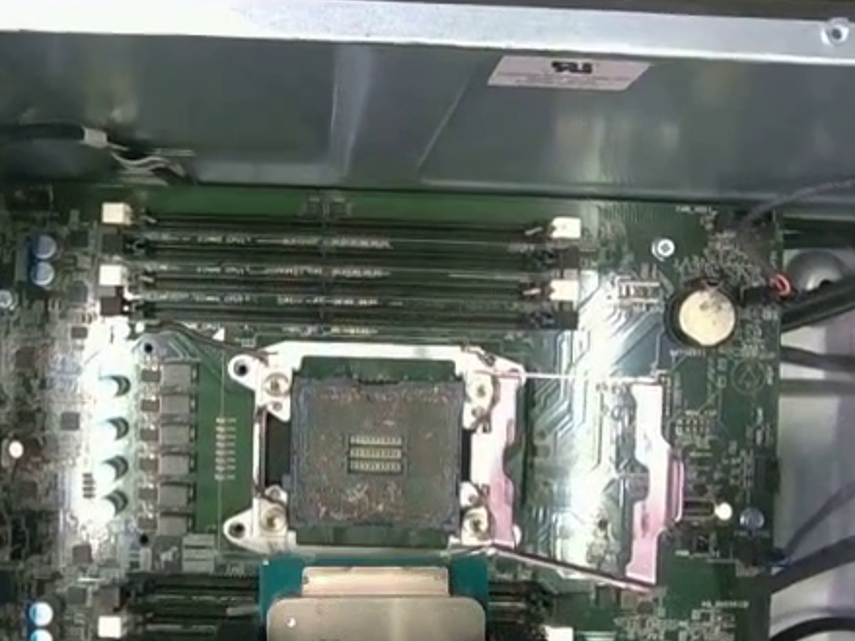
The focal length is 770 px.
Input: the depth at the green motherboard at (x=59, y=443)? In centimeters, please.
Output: 26.9 centimeters
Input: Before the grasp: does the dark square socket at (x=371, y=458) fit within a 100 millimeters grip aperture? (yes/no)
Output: Yes
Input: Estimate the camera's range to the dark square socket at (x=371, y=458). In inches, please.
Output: 10.5 inches
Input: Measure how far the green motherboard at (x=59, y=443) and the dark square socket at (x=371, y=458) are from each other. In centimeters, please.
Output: 10.9 centimeters
